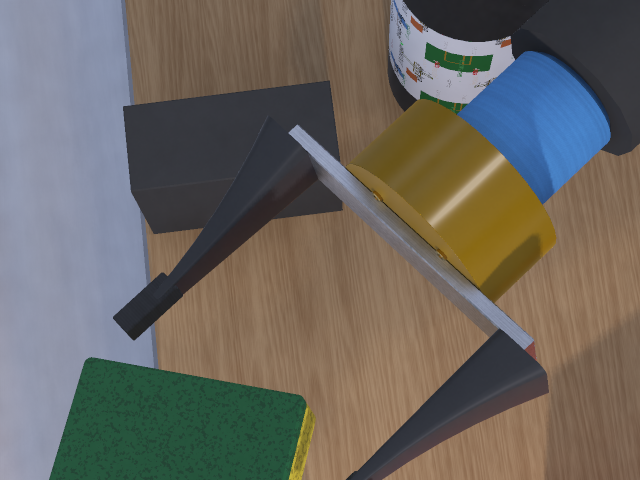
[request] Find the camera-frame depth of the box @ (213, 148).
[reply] 81.8 centimetres
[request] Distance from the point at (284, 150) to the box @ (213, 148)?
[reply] 26.2 centimetres
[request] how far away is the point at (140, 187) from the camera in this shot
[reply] 81.3 centimetres
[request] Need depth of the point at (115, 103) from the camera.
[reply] 152.2 centimetres
